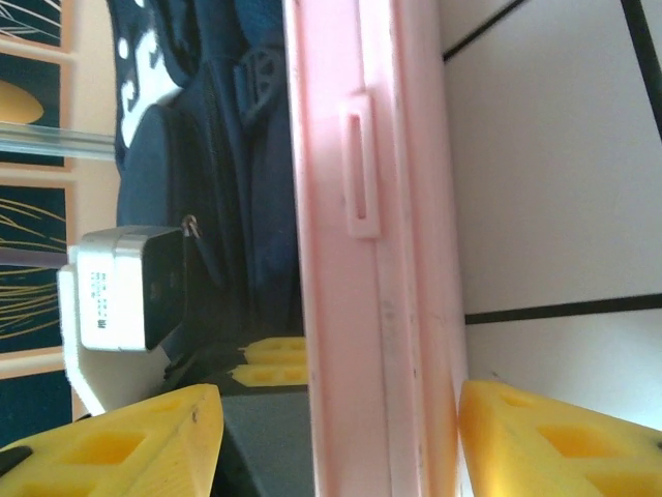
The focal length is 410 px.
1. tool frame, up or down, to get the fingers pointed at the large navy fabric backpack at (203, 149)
It's up.
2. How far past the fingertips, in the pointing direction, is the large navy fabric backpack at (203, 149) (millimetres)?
Still 159 millimetres.
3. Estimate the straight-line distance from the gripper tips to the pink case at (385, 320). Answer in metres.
0.027 metres from the fingertips.
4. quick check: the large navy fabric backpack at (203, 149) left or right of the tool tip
From what I can see, left.
